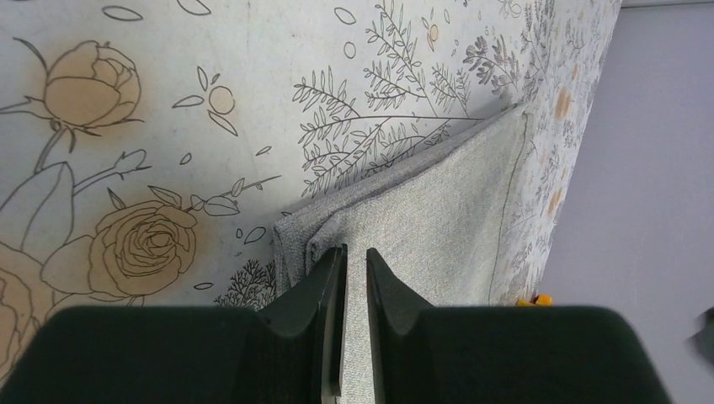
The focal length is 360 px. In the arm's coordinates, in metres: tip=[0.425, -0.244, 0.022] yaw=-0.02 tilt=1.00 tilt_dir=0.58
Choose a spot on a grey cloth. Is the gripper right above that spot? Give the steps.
Grey cloth: pixel (423, 212)
Where the gripper would land: (335, 244)
Error right in the image ~ 0.062 m
Error up in the image ~ -0.004 m
Image right, in the arm's axes = (cos(yaw), sin(yaw)) = (cos(-0.02), sin(-0.02)) = (1.000, -0.020)
Image up, in the arm's axes = (-sin(yaw), cos(yaw)) = (0.020, 1.000)
Move = error right * image right + error up * image up = 0.062 * (1.000, -0.020) + (-0.004) * (0.020, 1.000) = (0.062, -0.005) m
Goal = tip + move = (0.425, -0.244) + (0.062, -0.005) = (0.487, -0.249) m
Length of the move = sqrt(0.062**2 + (-0.005)**2) = 0.062 m
Lined up (within 0.02 m)? 0.062 >= 0.02, so no
